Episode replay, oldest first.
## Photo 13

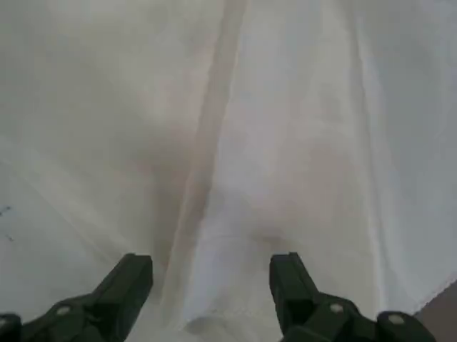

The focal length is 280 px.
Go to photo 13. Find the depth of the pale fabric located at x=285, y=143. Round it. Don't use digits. Twenty-one centimetres.
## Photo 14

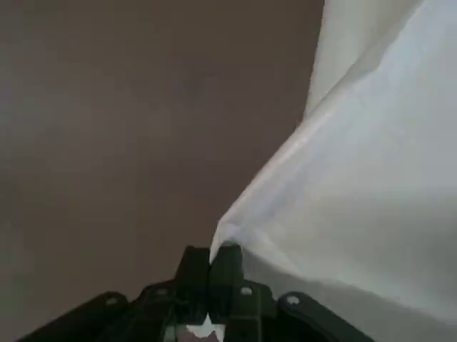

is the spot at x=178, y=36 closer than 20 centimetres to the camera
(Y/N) N.
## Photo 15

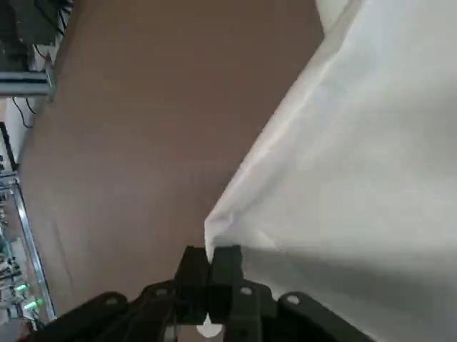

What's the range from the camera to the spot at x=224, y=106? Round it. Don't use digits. Twenty-one centimetres.
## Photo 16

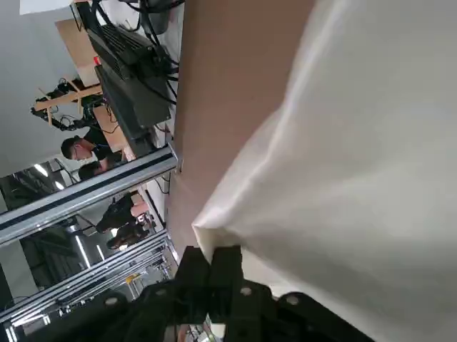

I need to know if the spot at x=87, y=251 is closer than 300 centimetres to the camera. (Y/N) N.
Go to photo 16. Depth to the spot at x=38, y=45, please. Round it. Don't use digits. Three hundred twenty-seven centimetres.
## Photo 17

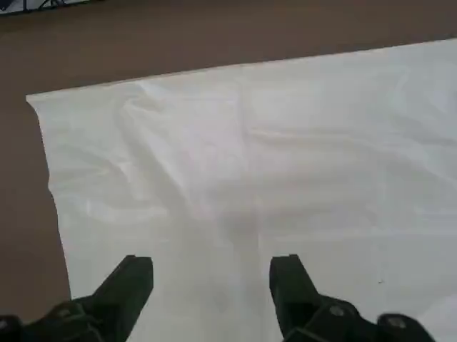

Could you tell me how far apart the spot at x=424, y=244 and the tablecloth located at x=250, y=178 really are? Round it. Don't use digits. Thirty-nine centimetres.
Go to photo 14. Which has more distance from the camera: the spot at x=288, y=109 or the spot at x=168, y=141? The spot at x=168, y=141.
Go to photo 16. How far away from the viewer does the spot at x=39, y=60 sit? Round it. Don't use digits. Three hundred forty-six centimetres.
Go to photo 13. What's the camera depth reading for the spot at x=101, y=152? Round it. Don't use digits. Twenty centimetres.
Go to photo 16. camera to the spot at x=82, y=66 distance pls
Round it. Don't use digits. Ninety-four centimetres.
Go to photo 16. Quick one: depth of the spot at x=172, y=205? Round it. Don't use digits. Ninety-four centimetres.
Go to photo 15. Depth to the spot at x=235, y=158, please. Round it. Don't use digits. Twenty-one centimetres.
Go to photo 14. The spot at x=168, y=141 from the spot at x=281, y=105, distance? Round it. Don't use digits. Twelve centimetres.
